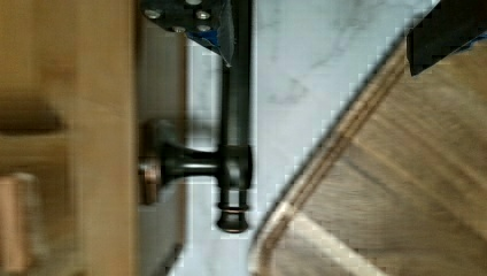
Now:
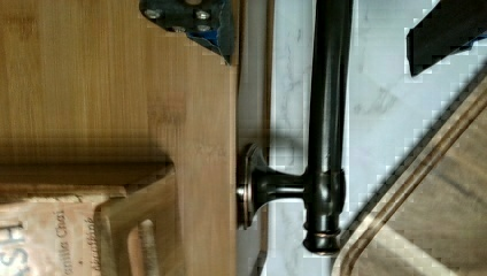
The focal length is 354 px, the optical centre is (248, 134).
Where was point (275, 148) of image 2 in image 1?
[192, 139]
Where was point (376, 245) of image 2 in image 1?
[293, 236]
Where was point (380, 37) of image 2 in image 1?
[292, 32]
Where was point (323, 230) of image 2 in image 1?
[232, 206]
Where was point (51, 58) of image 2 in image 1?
out of view
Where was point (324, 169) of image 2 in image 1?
[232, 142]
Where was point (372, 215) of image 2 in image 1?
[287, 204]
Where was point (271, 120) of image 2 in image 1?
[189, 110]
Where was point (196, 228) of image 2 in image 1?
[89, 196]
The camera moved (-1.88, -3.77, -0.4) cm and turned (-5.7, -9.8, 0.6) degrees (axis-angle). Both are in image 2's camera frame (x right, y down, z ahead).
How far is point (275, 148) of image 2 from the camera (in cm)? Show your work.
Match in image 1: (192, 139)
Lens distortion: small
Without the rotation = (192, 139) rotated by (5.7, 9.8, -0.6) degrees = (253, 104)
Disparity in y = 104 - 148 = -44 px
Pixels from centre = 104 - 134 = -30 px
Depth = (focal length · move down - pixels from centre · move ahead) / disparity = (354 · (-3.77) - (-30) · (-0.4)) / (-44) = (-1334.58 - 12) / (-44) = -1346.58 / (-44) = 30.6 cm
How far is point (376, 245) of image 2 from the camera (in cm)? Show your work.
Match in image 1: (293, 236)
Lens distortion: small
Without the rotation = (293, 236) rotated by (5.7, 9.8, -0.6) degrees = (356, 201)
Disparity in y = 201 - 245 = -44 px
Pixels from centre = 201 - 134 = 67 px
Depth = (focal length · move down - pixels from centre · move ahead) / disparity = (354 · (-3.77) - 67 · (-0.4)) / (-44) = (-1334.58 - (-26.8)) / (-44) = -1307.78 / (-44) = 29.7 cm
